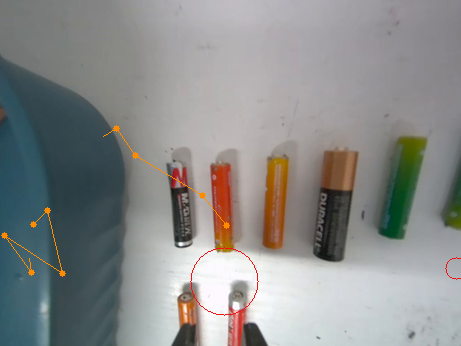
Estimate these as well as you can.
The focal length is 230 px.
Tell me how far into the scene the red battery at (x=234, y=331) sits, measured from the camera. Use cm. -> 13 cm
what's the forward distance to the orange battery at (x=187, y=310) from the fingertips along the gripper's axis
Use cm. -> 3 cm
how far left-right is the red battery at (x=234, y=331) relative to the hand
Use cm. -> right 1 cm
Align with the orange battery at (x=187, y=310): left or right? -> left
